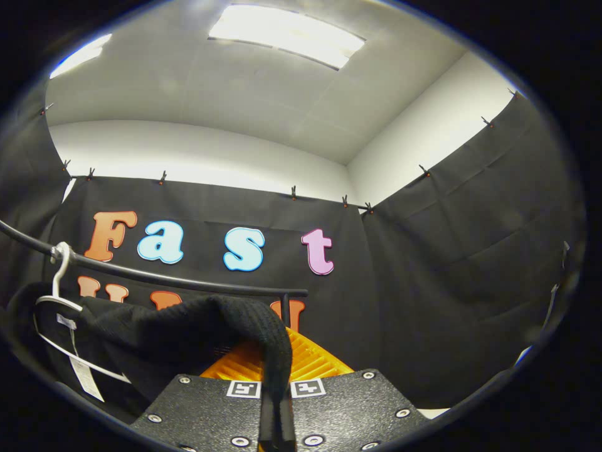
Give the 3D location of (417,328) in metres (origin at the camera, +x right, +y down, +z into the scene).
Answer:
(0.608, 0.561, 0.759)

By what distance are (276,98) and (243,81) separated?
347mm

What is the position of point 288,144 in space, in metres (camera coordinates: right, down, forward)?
(-0.117, -1.049, 2.101)

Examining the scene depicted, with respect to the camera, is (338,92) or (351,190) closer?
(338,92)

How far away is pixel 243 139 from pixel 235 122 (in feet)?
0.72

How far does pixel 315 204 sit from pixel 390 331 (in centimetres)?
94.9

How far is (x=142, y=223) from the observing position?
0.75 m

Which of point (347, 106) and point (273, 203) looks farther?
point (347, 106)

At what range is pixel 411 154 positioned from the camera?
1.42 m

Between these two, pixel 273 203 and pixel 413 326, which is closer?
pixel 413 326

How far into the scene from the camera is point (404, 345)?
2.510ft

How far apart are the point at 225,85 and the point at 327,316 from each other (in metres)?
2.03

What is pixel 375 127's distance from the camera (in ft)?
5.92

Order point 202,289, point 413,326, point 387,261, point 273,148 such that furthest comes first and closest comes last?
point 273,148 → point 387,261 → point 413,326 → point 202,289

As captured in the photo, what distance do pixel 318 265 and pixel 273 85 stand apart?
5.410ft

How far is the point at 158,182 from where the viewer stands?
2.980 feet

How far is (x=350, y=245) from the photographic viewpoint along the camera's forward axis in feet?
3.73

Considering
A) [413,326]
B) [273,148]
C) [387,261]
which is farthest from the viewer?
[273,148]

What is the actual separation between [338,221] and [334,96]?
1327mm

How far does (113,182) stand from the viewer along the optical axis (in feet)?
2.55

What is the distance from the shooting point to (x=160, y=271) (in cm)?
68.3

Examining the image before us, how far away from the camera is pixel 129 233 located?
27.50 inches

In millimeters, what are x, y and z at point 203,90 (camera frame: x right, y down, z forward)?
(-786, -1382, 1227)
